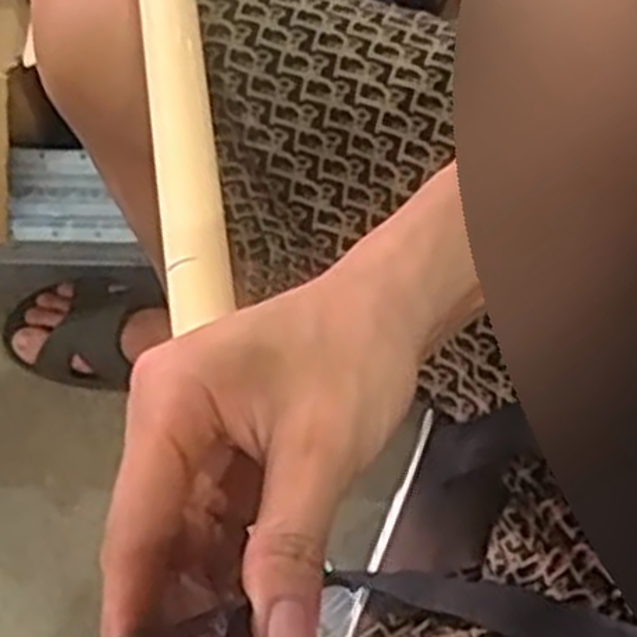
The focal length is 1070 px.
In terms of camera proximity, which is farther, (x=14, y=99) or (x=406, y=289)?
(x=14, y=99)

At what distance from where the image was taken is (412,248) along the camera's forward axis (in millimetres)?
350

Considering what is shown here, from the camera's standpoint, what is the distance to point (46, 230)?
85.9 cm

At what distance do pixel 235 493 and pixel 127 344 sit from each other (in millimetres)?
605

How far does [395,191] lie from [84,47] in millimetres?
173

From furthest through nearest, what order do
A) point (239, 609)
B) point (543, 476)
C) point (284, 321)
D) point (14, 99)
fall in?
point (14, 99)
point (543, 476)
point (284, 321)
point (239, 609)

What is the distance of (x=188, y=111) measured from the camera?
1.568 feet

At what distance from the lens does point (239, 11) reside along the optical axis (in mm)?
513

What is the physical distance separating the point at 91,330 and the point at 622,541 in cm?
57.2

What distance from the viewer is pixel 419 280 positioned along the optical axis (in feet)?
1.142

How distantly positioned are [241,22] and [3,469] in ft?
1.864

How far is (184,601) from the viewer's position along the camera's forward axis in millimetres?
325

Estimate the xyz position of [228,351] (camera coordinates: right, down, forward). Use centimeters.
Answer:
(-2.6, 0.9, 31.4)

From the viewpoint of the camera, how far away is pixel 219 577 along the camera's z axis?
333 mm

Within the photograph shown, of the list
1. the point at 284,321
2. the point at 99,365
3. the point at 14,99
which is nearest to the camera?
the point at 284,321

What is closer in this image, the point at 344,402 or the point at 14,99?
the point at 344,402

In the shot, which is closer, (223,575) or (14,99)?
(223,575)

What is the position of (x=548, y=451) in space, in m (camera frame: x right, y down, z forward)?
(0.100, 0.057, 0.489)

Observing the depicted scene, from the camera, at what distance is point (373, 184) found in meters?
0.511

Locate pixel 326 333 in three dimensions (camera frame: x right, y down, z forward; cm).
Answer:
(0.2, 0.4, 32.4)

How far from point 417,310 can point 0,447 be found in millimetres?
695

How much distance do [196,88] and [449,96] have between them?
0.119 m

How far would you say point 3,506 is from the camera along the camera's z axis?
93.4cm
